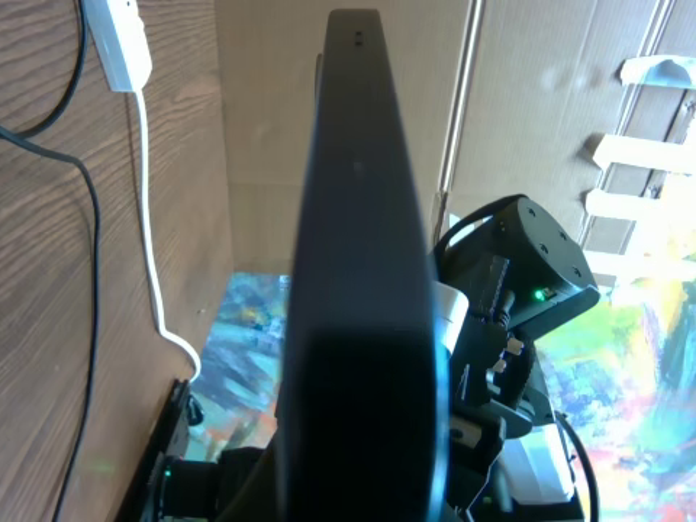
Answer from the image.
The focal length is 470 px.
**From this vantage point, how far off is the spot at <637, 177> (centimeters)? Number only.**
96.3

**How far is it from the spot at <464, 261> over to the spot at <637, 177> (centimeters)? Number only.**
88.3

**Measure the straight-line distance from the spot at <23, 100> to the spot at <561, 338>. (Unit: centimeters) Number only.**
118.1

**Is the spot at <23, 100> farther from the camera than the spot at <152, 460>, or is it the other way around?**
spot at <152, 460>

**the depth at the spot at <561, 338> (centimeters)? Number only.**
117.8

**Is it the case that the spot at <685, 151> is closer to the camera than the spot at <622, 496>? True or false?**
true

